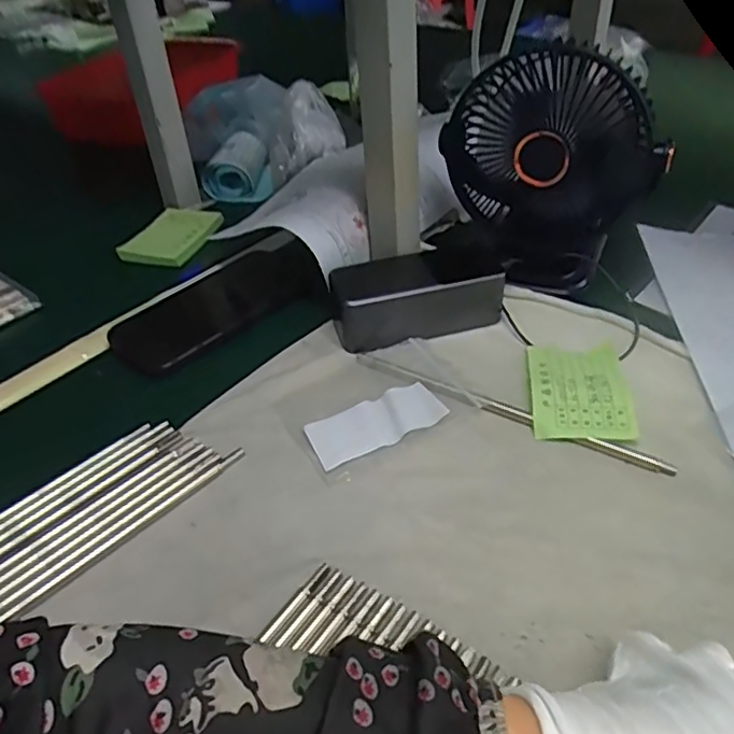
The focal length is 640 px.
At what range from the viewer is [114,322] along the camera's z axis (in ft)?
1.82

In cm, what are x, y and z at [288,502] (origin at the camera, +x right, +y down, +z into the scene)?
(-4.7, 8.2, 38.9)

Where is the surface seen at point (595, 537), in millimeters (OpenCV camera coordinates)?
(128, 95, 360)

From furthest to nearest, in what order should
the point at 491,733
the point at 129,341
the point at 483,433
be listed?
the point at 129,341, the point at 483,433, the point at 491,733

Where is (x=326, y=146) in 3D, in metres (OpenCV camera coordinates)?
(-0.046, -0.253, 0.739)

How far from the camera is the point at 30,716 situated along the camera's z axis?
0.647 feet

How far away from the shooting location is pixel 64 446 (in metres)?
0.47

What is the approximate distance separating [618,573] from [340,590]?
0.15m

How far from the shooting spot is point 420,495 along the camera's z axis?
15.38 inches

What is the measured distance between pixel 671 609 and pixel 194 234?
0.54 m

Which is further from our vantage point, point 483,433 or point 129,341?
point 129,341

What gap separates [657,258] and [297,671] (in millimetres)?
494

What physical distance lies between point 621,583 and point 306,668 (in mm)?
195

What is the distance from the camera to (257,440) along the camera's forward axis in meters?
0.43

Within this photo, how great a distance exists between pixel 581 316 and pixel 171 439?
1.080ft

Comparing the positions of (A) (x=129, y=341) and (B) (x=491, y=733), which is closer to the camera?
(B) (x=491, y=733)

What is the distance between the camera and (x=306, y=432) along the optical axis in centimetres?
43.3

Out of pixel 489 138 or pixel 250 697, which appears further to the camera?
pixel 489 138

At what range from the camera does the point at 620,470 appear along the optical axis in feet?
1.30

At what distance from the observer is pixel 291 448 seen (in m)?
0.43

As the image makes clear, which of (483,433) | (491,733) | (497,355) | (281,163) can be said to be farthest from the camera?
(281,163)

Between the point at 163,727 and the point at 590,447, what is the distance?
0.30m

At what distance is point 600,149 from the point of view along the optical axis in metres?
0.48
